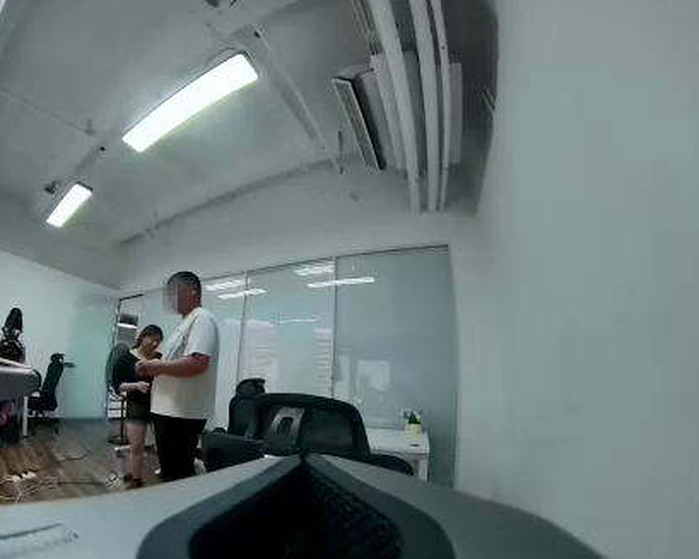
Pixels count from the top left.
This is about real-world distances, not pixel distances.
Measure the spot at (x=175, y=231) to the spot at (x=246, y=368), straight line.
8.7 feet
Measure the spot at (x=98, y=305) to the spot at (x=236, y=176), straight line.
11.1 feet
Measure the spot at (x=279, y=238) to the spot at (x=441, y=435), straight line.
8.2 feet
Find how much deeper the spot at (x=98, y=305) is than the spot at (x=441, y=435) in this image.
4.8 feet
